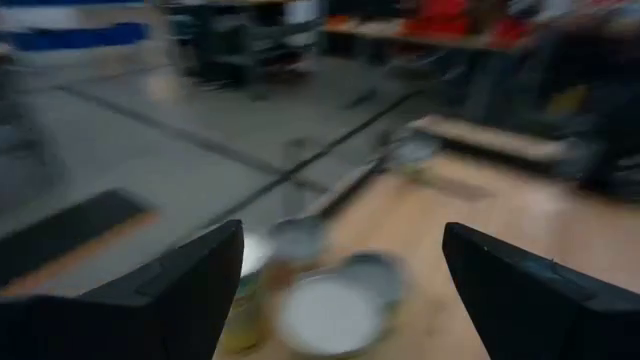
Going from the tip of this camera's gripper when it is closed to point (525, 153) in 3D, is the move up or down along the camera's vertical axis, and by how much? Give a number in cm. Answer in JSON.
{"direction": "up", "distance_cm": 8.5}

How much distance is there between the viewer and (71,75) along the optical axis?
378.7cm

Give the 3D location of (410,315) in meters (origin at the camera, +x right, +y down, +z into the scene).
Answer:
(0.088, 0.131, 0.321)

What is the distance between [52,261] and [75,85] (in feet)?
10.296

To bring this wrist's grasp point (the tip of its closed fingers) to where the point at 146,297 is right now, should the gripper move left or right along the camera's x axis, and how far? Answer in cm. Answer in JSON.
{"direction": "left", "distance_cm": 4.2}

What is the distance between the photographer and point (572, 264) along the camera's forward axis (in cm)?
44.2

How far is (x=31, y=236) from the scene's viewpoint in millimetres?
1649

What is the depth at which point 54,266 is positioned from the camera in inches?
58.44

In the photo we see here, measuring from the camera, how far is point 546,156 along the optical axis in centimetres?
68.3

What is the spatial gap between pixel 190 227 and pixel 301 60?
9.940 feet

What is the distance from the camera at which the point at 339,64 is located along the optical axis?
16.037ft

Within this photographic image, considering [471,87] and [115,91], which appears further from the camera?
[115,91]

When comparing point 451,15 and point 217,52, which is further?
point 217,52

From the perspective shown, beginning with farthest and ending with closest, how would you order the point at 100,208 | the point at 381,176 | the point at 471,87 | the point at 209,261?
the point at 471,87 > the point at 100,208 > the point at 381,176 > the point at 209,261

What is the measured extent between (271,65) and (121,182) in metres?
2.553

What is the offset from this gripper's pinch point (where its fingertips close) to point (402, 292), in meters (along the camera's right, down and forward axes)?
(0.058, 0.074, 0.167)

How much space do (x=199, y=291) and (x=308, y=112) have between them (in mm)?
3272

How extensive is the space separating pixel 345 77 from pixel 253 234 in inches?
172.65

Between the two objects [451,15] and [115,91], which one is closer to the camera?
[451,15]

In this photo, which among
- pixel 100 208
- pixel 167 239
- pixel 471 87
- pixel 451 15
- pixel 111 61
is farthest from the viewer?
pixel 111 61

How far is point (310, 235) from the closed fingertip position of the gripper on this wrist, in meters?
0.240

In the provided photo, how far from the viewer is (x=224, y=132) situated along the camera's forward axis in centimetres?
281.5

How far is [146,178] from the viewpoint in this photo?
7.055 ft

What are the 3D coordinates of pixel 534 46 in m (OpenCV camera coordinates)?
(1.508, -0.976, 2.279)

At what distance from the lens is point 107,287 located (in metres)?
0.061

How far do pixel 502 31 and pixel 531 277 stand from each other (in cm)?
290.5

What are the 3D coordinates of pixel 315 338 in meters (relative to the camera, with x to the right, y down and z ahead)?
(-0.004, 0.096, 0.199)
